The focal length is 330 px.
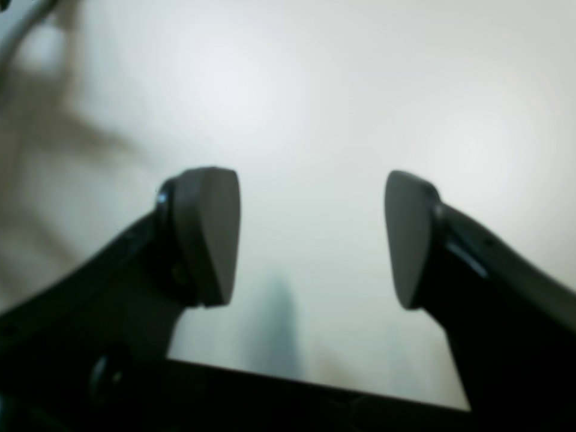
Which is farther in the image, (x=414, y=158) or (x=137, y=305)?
(x=414, y=158)

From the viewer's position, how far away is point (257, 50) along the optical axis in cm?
21.8

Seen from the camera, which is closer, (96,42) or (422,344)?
(422,344)

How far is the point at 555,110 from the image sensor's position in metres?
0.185

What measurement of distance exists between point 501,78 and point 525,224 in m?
0.092

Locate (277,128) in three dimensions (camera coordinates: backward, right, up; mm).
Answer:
(-204, -6, 54)

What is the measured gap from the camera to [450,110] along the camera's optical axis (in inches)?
7.62

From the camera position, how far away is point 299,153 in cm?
19.9

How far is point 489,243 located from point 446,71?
17.1 cm

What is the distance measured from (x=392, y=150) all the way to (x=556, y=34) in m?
0.132

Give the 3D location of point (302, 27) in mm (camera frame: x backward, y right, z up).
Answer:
(-218, 10, 125)

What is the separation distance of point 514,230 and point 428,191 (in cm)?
13.1

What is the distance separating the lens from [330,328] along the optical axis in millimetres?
175

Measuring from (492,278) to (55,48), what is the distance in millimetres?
296

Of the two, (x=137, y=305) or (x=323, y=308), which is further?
(x=323, y=308)

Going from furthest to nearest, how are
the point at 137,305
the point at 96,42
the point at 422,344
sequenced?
1. the point at 96,42
2. the point at 422,344
3. the point at 137,305

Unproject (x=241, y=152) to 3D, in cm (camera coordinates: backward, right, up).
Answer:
(-20.3, -2.8, 3.9)

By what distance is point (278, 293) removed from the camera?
0.183 m

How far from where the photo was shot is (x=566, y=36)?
0.193m

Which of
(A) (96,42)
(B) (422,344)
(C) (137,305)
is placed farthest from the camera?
(A) (96,42)

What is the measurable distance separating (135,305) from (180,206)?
0.023 m

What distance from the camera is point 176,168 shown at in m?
0.206

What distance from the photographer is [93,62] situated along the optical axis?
232 millimetres
